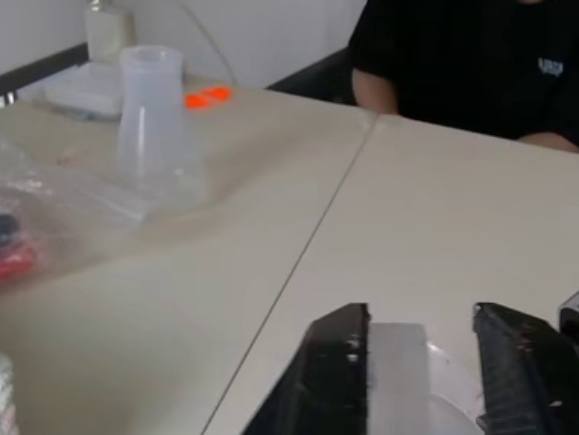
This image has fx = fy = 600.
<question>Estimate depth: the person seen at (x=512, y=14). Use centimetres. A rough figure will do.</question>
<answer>95 centimetres</answer>
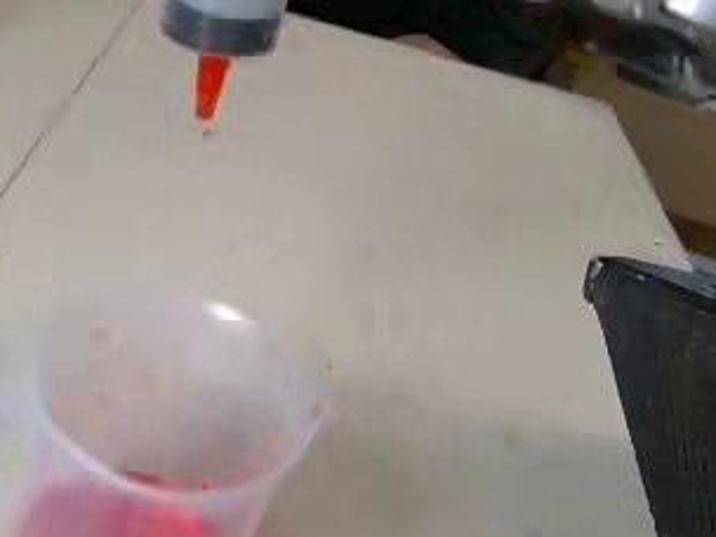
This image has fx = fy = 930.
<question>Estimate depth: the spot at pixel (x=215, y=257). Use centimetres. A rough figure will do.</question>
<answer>45 centimetres</answer>
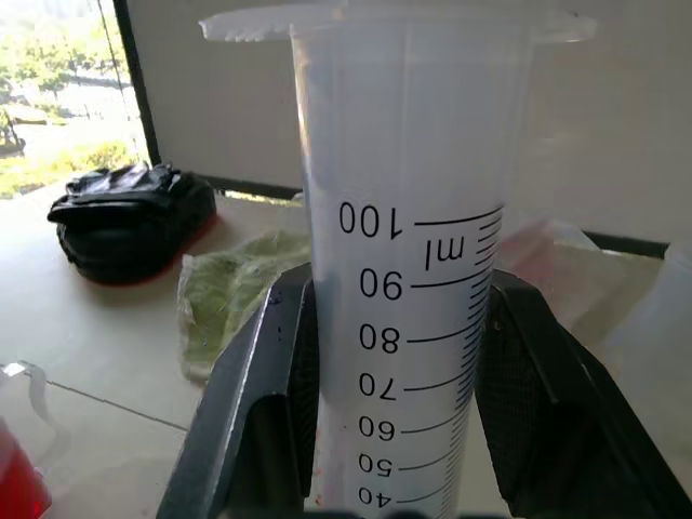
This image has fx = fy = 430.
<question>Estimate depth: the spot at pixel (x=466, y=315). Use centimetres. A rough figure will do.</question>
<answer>7 centimetres</answer>
